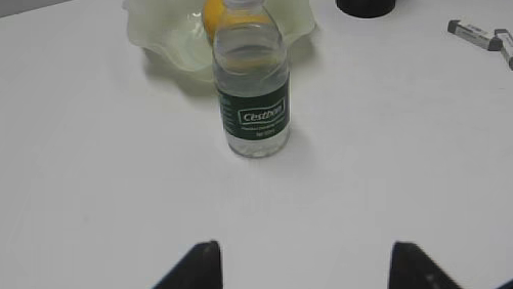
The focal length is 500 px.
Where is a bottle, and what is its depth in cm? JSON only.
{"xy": [250, 59], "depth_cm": 39.1}
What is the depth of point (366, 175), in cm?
45.2
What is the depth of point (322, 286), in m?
0.378
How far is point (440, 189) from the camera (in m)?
0.441
